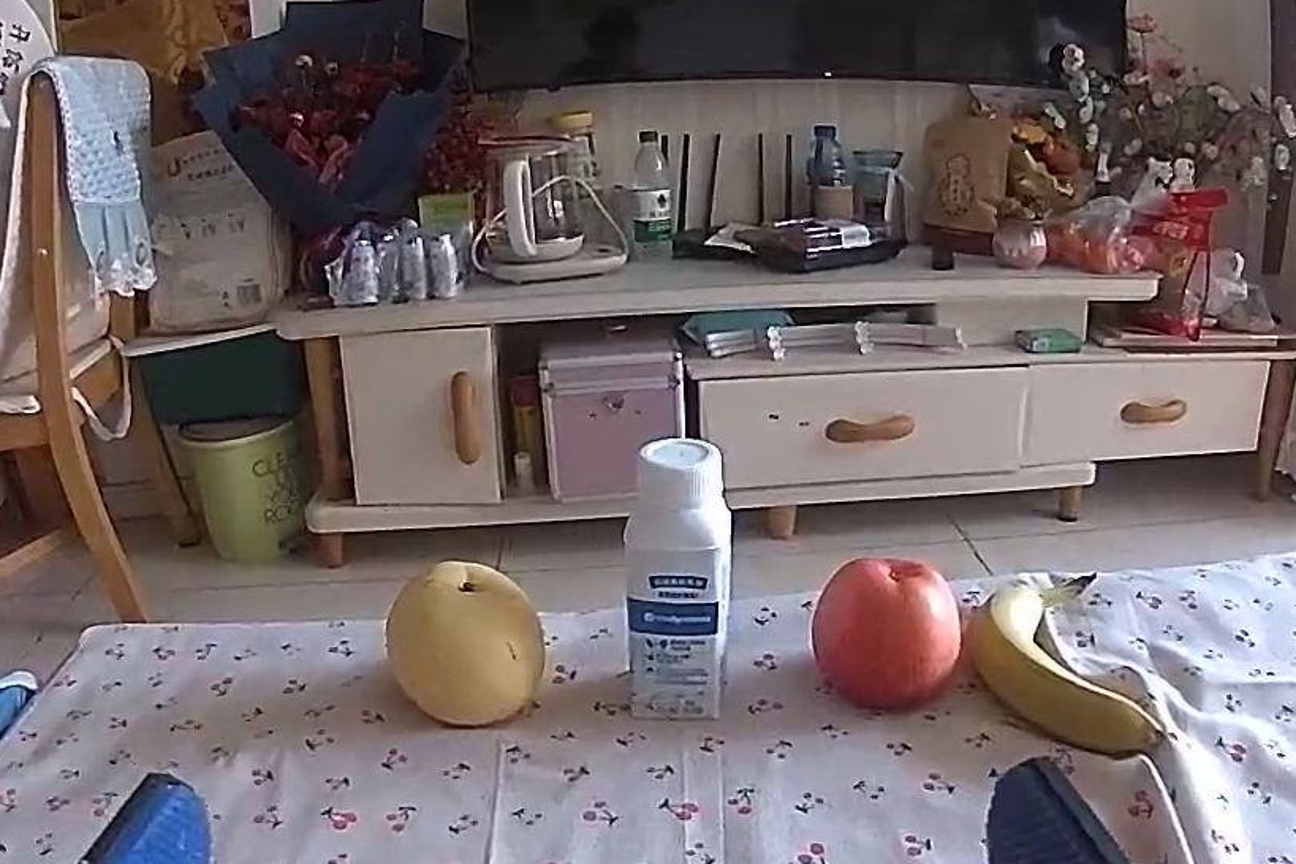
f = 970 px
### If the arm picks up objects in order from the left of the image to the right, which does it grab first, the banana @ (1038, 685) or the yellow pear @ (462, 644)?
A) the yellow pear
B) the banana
A

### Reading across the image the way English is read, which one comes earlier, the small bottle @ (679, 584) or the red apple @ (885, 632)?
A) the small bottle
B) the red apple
A

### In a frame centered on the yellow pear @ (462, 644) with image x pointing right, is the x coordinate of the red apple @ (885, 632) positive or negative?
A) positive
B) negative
A

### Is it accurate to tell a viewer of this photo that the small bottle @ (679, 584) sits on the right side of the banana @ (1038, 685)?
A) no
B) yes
A

